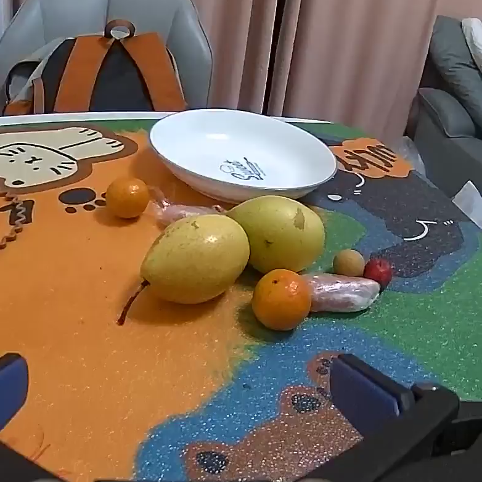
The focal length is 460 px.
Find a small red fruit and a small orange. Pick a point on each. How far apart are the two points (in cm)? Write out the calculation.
Small red fruit: at (379, 269), depth ≈ 36.7 cm
Small orange: at (280, 303), depth ≈ 30.9 cm
Difference in the image plane ≈ 10.3 cm
Depth difference = 36.7 − 30.9 = 5.8 cm
Distance = √(difference in the image plane² + depth difference²) = √(10.3² + 5.8²) = 11.8 cm
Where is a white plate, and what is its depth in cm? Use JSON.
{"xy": [235, 155], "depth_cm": 54.5}
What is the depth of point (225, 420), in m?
0.261
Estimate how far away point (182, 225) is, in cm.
32.2
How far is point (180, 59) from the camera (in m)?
0.926
